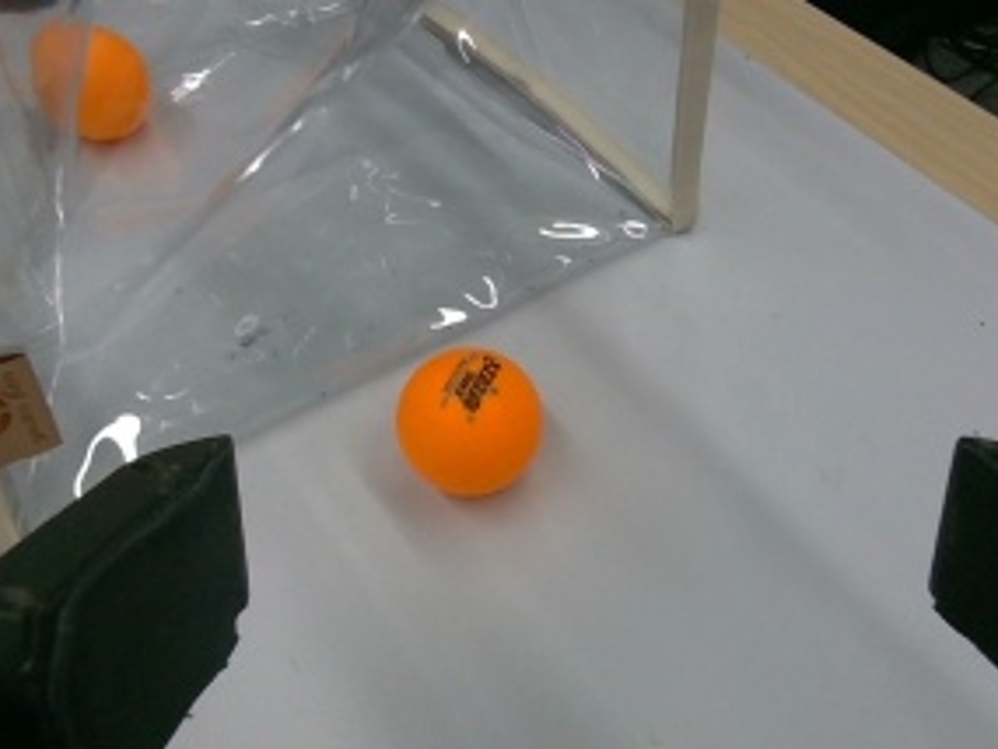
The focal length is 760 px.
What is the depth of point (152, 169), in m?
0.293
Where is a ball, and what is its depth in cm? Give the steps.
Location: (474, 421)
Edges: (470, 348), (470, 498)
Size in the image = 498 - 348 = 150 px
Actual size ≈ 4.0 cm
Depth = focal length × actual size / size in the image = 760 × 4.0 / 150 = 20.3 cm
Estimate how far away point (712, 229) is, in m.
0.287
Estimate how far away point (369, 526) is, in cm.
21.3
